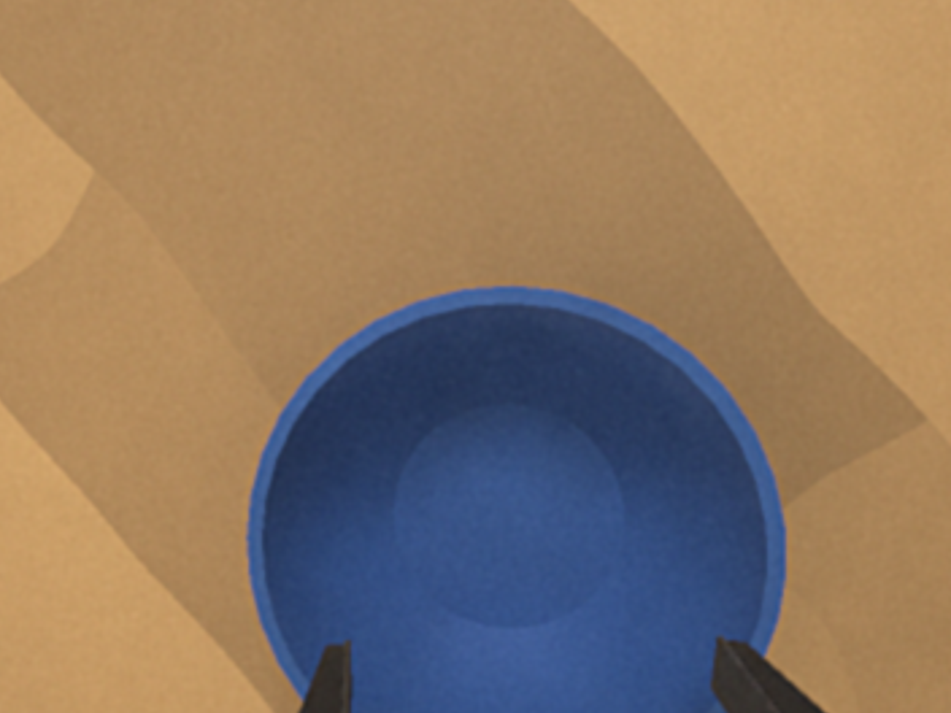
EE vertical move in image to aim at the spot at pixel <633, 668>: Down.
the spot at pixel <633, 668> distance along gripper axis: 3.1 centimetres.
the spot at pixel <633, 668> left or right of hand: Right.
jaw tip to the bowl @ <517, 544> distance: 5.2 centimetres.
